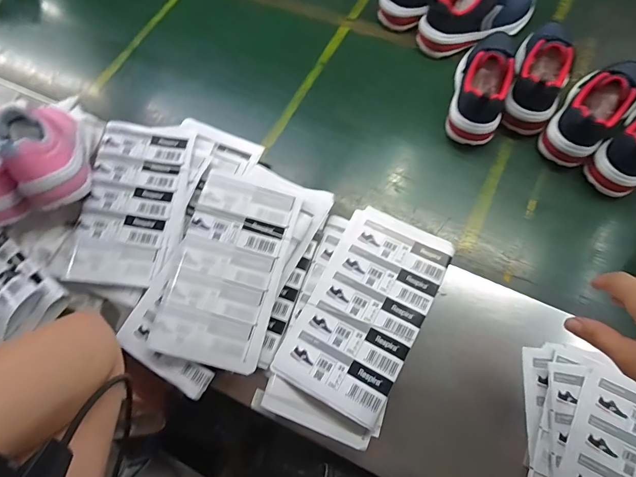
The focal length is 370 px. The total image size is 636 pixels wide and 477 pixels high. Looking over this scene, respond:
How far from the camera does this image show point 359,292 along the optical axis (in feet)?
1.544

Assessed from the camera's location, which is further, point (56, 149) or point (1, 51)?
point (1, 51)

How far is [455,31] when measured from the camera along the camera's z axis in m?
0.613

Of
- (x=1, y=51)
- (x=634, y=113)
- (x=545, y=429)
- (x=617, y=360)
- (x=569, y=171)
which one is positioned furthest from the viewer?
(x=1, y=51)

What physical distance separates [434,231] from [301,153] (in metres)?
0.261

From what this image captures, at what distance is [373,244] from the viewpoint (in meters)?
0.494

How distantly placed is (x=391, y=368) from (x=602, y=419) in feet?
0.780

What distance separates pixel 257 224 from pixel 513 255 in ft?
1.173

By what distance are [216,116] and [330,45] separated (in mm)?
247

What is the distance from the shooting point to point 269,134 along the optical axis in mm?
629

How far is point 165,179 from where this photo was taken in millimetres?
558

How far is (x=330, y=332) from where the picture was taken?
453mm

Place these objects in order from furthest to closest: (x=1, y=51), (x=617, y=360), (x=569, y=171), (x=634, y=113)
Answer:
(x=1, y=51)
(x=569, y=171)
(x=634, y=113)
(x=617, y=360)

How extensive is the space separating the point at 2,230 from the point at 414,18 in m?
0.710

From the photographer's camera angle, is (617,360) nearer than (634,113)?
Yes

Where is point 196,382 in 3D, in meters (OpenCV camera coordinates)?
(-0.144, 0.172, 0.457)

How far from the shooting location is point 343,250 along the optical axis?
0.497m

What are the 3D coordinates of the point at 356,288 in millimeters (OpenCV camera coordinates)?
(50, 64, 474)

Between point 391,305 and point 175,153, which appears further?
point 175,153

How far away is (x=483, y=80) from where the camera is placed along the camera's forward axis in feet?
1.784

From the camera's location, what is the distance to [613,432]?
1.261ft

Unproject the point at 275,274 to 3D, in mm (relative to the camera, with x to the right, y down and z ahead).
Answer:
(-53, 46, 476)

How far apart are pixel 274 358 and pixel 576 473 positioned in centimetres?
35.1
